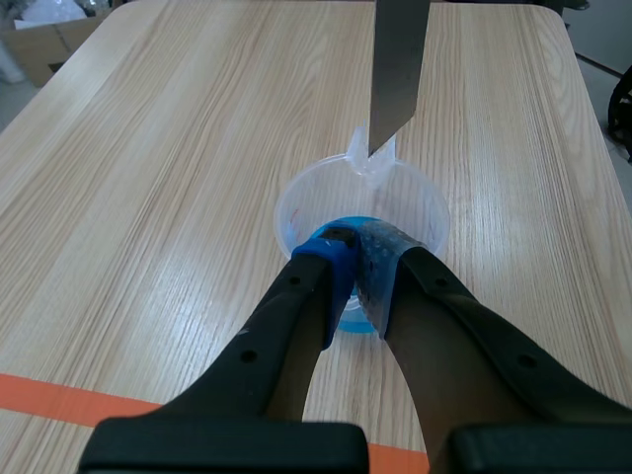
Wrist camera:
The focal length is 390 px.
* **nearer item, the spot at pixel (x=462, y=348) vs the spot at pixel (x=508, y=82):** spot at pixel (x=462, y=348)
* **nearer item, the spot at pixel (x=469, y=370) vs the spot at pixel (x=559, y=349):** spot at pixel (x=469, y=370)
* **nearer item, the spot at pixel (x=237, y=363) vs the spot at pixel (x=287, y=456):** spot at pixel (x=287, y=456)
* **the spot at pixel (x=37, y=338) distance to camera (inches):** 10.8
